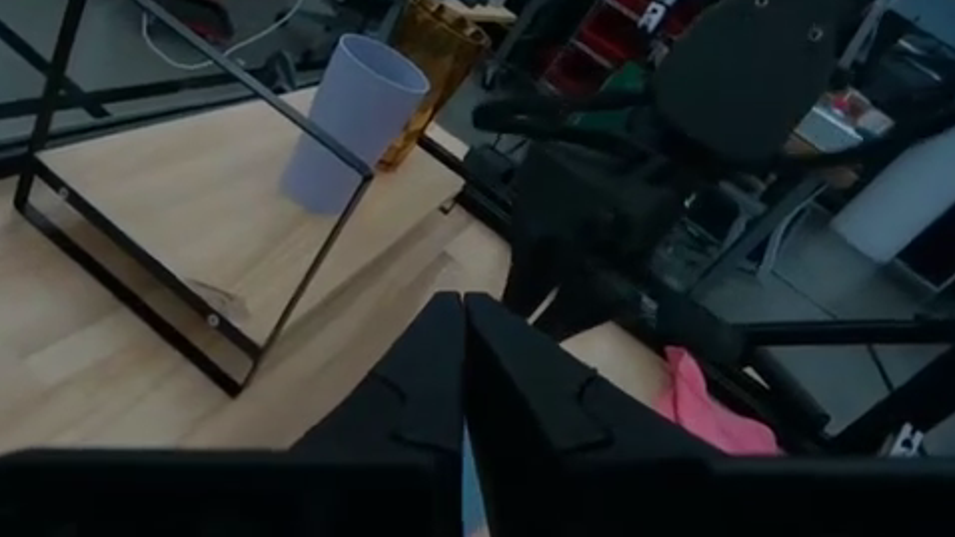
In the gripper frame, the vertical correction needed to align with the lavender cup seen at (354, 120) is 42 millimeters down.
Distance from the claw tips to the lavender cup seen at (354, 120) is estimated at 381 millimeters.
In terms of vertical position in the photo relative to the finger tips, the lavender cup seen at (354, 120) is further up.
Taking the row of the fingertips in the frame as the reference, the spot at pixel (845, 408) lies below it.
